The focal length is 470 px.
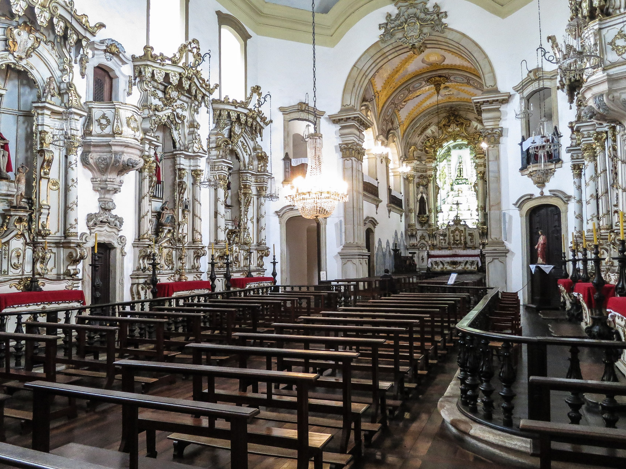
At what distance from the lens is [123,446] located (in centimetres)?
317

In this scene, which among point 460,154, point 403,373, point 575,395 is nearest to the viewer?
point 575,395

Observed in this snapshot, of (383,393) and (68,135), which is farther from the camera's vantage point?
(68,135)

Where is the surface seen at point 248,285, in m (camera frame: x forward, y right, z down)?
(13.80, -1.89, 1.49)

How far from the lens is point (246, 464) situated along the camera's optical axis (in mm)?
2166

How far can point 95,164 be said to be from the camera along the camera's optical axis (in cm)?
935

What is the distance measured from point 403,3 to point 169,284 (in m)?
12.3

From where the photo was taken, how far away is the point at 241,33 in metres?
15.6

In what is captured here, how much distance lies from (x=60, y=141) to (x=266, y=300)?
191 inches

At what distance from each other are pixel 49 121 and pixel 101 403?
19.9 feet

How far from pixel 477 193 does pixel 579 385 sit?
24441 mm

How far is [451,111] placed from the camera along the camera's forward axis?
83.5 ft

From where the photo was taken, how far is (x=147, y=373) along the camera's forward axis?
5.36 m

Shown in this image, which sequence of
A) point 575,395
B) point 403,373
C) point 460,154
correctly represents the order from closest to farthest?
point 575,395 < point 403,373 < point 460,154

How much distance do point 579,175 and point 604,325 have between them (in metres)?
10.2

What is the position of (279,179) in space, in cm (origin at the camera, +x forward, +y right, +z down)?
(1641, -115, -191)

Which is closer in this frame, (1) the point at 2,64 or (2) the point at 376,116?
(1) the point at 2,64

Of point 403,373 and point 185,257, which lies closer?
point 403,373

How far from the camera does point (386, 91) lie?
20.2 metres

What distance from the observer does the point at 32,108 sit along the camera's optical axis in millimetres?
8455

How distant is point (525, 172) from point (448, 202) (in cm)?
1216

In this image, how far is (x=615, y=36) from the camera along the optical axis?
19.9 ft

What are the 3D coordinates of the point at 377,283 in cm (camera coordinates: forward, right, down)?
(1514, 205, 156)
